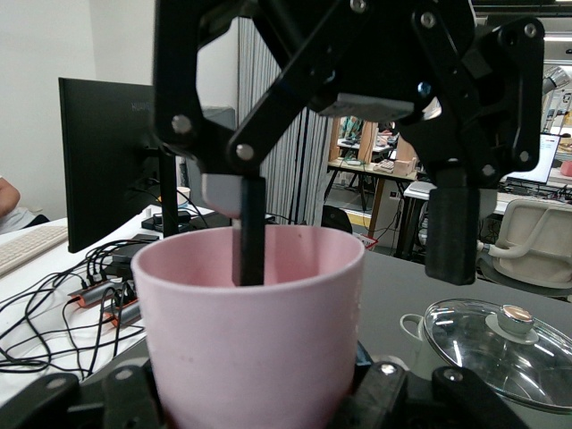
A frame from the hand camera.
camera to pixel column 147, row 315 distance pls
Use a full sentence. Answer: Pixel column 147, row 315 lies at roughly 8.7 cm from the camera.
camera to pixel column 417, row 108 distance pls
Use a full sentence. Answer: Pixel column 417, row 108 lies at roughly 14.9 cm from the camera.
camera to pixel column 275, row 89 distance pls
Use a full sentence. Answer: Pixel column 275, row 89 lies at roughly 11.7 cm from the camera.
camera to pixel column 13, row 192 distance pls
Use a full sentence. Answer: Pixel column 13, row 192 lies at roughly 150.7 cm from the camera.
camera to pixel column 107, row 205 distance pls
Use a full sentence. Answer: Pixel column 107, row 205 lies at roughly 74.4 cm from the camera.
